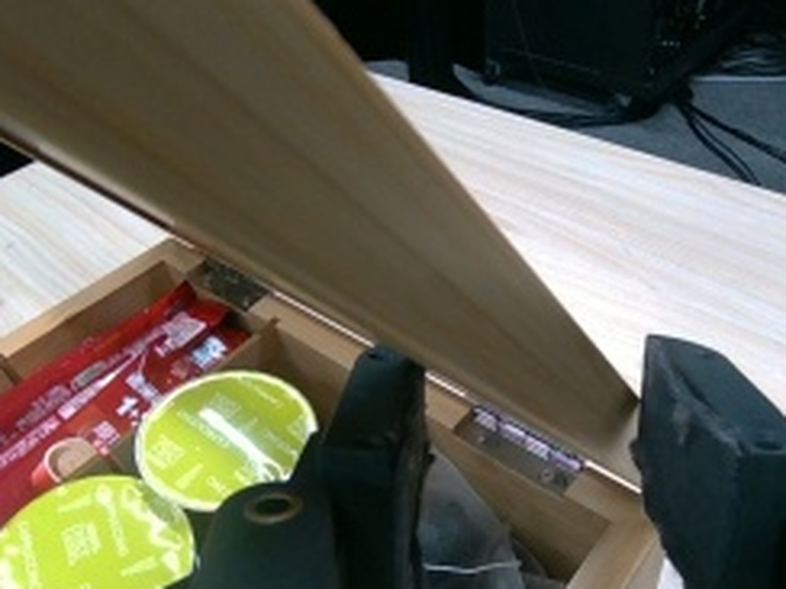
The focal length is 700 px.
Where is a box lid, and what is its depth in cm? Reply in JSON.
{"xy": [275, 165], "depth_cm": 4.8}
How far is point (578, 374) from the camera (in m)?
0.089
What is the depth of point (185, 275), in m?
0.274
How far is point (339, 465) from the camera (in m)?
0.071
